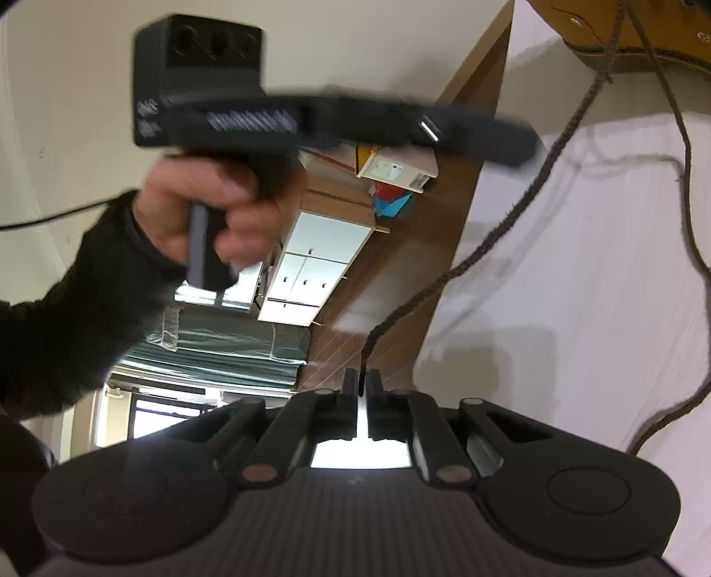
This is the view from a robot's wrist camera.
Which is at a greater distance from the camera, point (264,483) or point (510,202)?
Point (510,202).

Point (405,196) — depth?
About 5.9 ft.

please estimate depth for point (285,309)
About 8.4 ft.

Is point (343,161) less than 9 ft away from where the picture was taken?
Yes.

